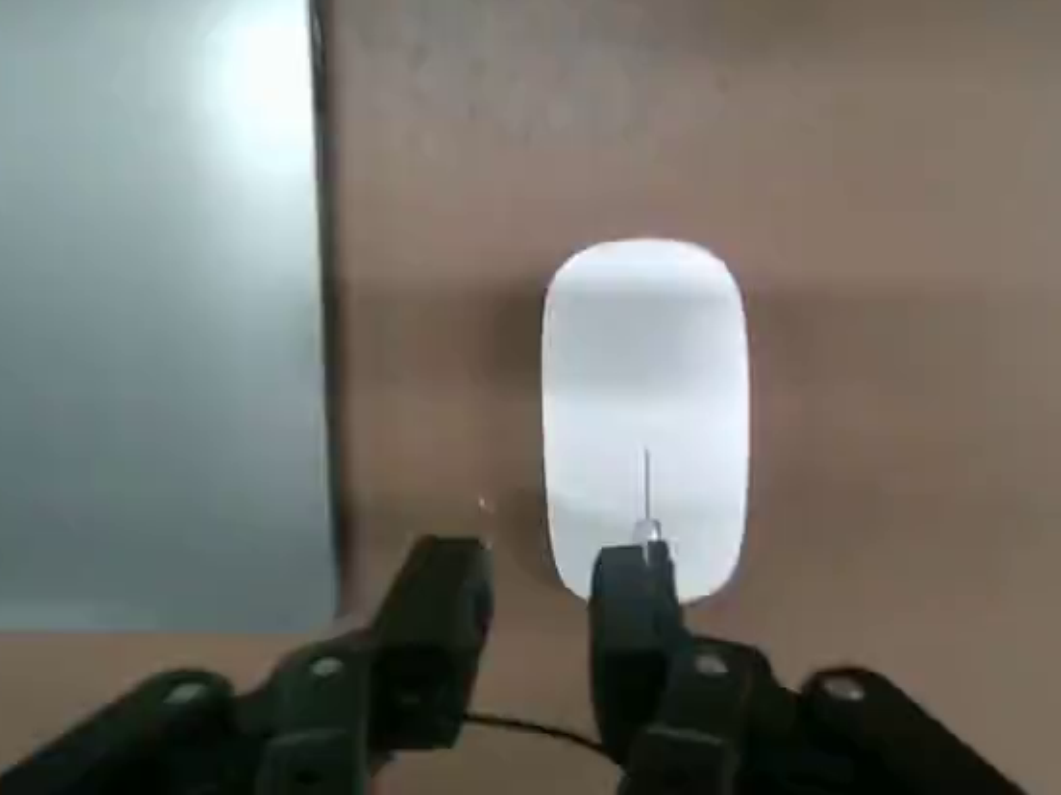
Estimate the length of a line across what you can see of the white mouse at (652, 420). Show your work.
Physical size ≈ 6.1 cm
Endpoints: (542, 420), (748, 420)
Size in pixels = 748 - 542 = 206 px
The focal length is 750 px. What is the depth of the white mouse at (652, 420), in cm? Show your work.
Distance = focal length × physical size / size in pixels = 750 × 6.1 / 206 = 22.2 cm
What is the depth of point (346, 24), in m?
0.209
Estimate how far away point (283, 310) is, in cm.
21.4
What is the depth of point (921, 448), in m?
0.235
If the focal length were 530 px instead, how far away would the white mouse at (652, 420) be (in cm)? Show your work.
Distance = focal length × physical size / size in pixels = 530 × 6.1 / 206 = 15.7 cm
